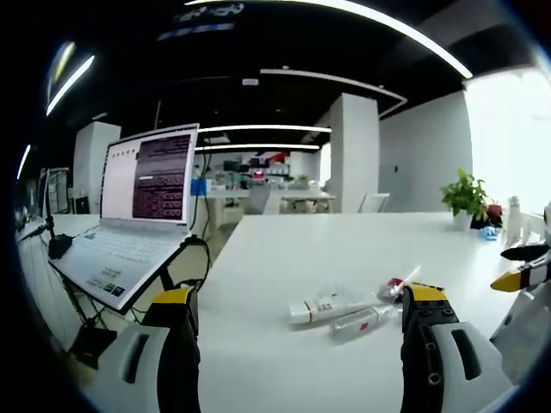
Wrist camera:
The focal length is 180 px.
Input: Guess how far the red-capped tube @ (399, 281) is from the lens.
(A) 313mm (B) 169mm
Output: A
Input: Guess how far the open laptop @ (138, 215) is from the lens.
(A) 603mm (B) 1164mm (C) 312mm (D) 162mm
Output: C
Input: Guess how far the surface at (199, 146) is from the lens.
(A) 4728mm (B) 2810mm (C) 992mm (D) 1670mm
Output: A
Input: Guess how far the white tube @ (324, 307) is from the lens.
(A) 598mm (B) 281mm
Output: B
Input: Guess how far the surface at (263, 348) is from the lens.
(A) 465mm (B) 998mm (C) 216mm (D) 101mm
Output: C
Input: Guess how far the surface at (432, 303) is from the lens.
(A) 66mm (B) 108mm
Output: A
